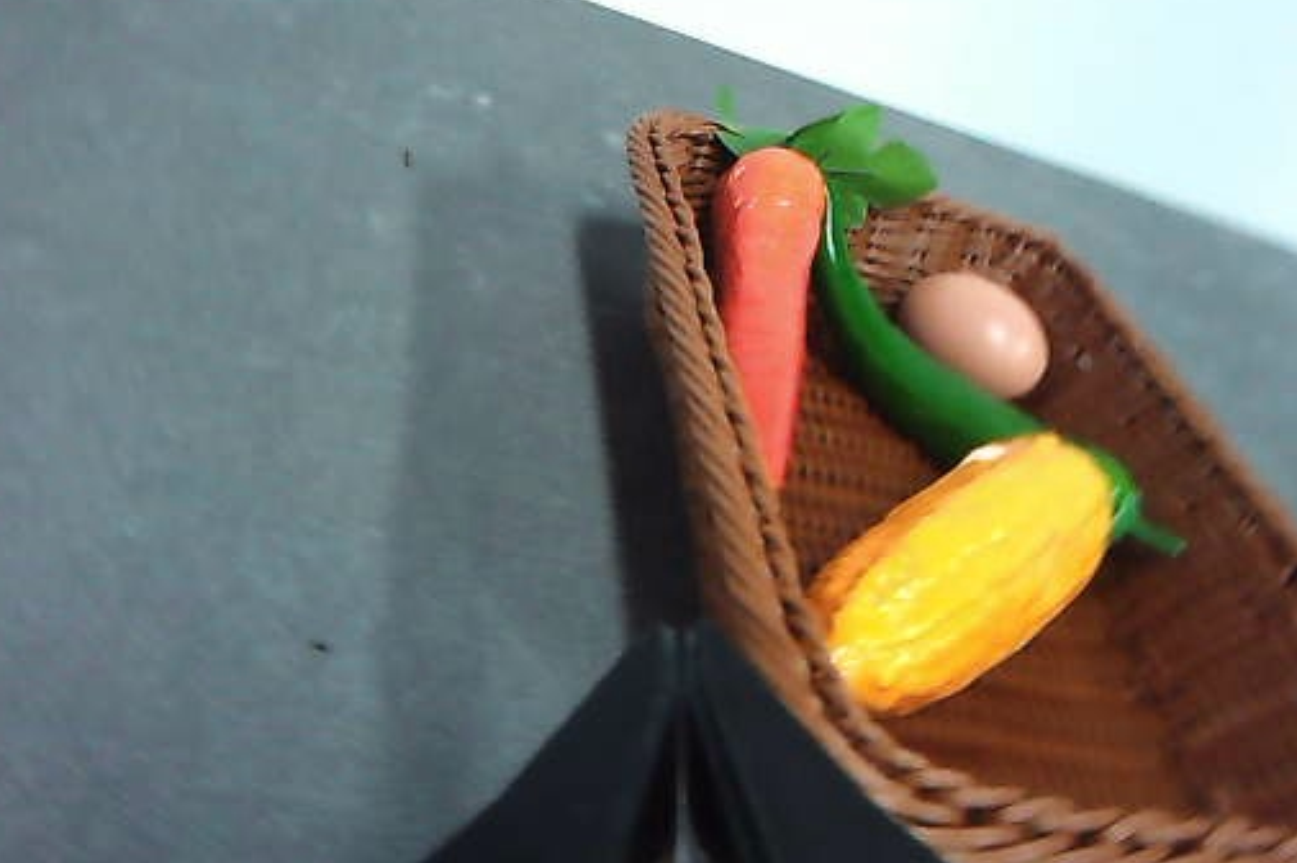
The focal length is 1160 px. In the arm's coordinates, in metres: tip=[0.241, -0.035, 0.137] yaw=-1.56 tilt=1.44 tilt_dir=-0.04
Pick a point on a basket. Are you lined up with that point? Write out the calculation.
Basket: pixel (1277, 771)
Where the gripper would land if it went straight down: below the picture
Error right in the picture ≈ 0.201 m
Error up in the picture ≈ 0.126 m
Picture right, in the arm's axes = (cos(yaw), sin(yaw)) = (cos(-1.56), sin(-1.56)) = (0.011, -1.000)
Picture up, in the arm's axes = (-sin(yaw), cos(yaw)) = (1.000, 0.011)
Move = error right × picture right + error up × picture up = 0.201 × (0.011, -1.000) + 0.126 × (1.000, 0.011) = (0.128, -0.200) m
New position = tip + move = (0.241, -0.035) + (0.128, -0.200) = (0.369, -0.235) m
Distance to move = √(0.128² + (-0.200)²) = 0.237 m
Lined up (within 0.02 m)? 0.237 ≥ 0.02, so no
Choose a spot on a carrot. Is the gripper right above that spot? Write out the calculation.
Carrot: pixel (766, 291)
Where the gripper would land if it went straight down: below the picture
Error right in the picture ≈ 0.049 m
Error up in the picture ≈ 0.242 m
Picture right, in the arm's axes = (cos(yaw), sin(yaw)) = (cos(-1.56), sin(-1.56)) = (0.011, -1.000)
Picture up, in the arm's axes = (-sin(yaw), cos(yaw)) = (1.000, 0.011)
Move = error right × picture right + error up × picture up = 0.049 × (0.011, -1.000) + 0.242 × (1.000, 0.011) = (0.243, -0.046) m
New position = tip + move = (0.241, -0.035) + (0.243, -0.046) = (0.484, -0.081) m
Distance to move = √(0.243² + (-0.046)²) = 0.247 m
Lined up (within 0.02 m)? 0.247 ≥ 0.02, so no
